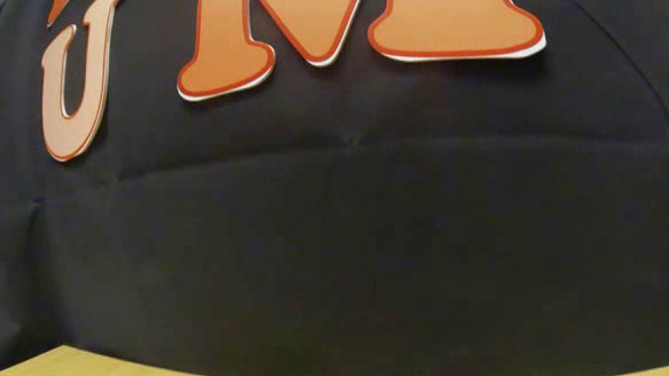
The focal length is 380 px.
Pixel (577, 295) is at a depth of 269 mm.
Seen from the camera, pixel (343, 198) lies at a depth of 325 mm.
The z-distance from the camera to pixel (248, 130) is 346 mm.
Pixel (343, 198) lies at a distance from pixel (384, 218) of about 41 mm.
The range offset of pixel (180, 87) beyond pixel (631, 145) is 120 mm.
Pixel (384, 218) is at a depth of 316 mm.
